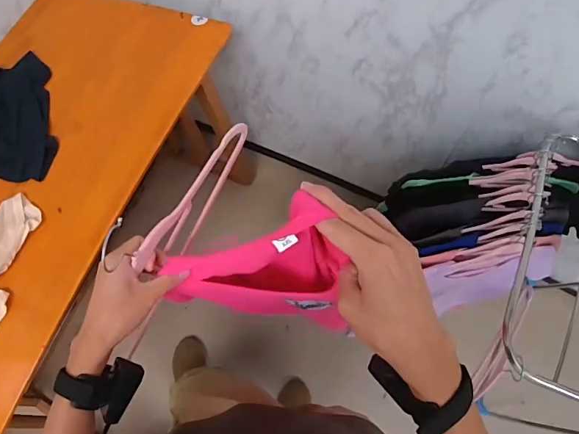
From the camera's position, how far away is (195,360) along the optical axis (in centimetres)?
136.4

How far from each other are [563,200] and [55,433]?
38.38 inches

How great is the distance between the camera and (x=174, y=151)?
140.5 centimetres

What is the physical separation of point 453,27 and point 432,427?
2.363 ft

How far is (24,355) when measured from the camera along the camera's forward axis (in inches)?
27.21

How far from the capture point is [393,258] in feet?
1.005

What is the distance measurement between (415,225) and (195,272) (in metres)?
0.489

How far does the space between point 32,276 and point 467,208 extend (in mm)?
808

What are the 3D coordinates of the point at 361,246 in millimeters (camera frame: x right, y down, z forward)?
(50, 20, 307)

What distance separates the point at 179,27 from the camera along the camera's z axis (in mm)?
919

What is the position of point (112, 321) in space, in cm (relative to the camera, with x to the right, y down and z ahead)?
(-16.1, 9.9, 39.0)

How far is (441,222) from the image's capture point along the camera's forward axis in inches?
31.37

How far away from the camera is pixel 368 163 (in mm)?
1395

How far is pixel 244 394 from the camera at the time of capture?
2.287ft

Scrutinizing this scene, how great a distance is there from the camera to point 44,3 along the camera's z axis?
3.103 ft

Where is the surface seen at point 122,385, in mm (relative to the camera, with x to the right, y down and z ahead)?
(-168, 177, 424)
